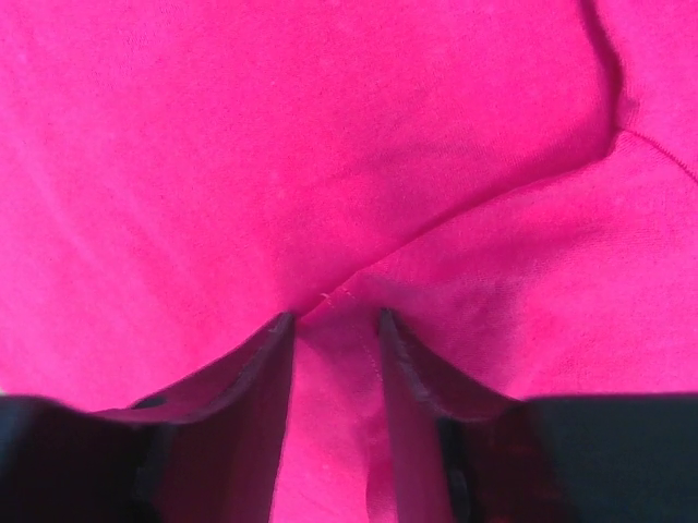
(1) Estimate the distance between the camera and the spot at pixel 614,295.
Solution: The picture puts the spot at pixel 614,295 at a depth of 12.7 centimeters.
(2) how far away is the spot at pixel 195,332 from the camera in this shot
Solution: From the viewpoint of this photo, the spot at pixel 195,332 is 16.3 centimeters away.
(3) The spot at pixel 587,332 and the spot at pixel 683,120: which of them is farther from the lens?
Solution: Comparing the spot at pixel 683,120 and the spot at pixel 587,332, the more distant object is the spot at pixel 587,332.
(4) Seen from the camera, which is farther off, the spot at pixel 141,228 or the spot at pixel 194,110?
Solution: In terms of distance to the camera, between the spot at pixel 141,228 and the spot at pixel 194,110 the larger belongs to the spot at pixel 141,228.
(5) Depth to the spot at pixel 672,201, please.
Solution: Relative to the camera, the spot at pixel 672,201 sits at a depth of 11.3 centimeters.
